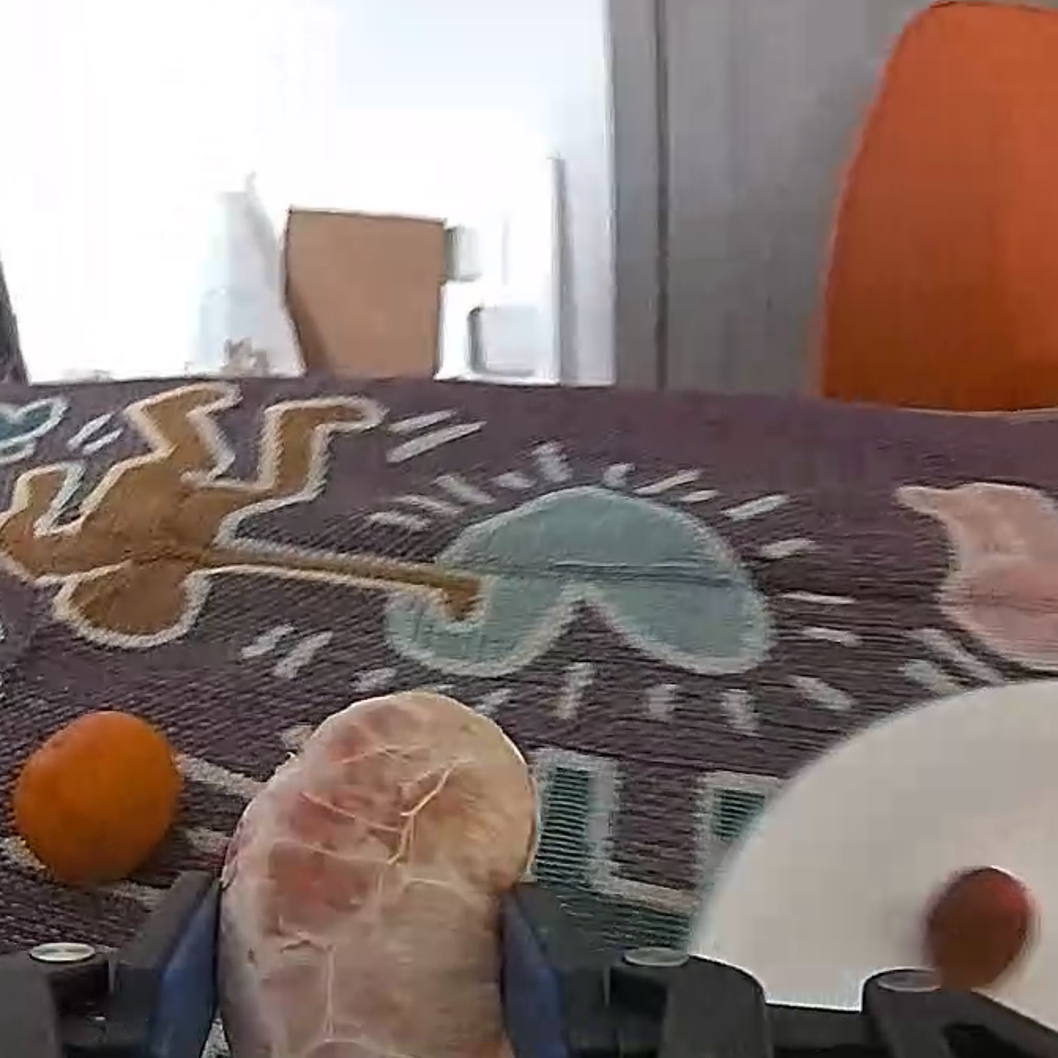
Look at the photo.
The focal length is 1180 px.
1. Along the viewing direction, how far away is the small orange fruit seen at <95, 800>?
26.8 centimetres
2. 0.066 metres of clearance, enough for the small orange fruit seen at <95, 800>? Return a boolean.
true
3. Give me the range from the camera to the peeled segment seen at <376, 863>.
11.8 centimetres
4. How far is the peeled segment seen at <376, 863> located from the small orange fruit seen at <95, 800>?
16.4 centimetres
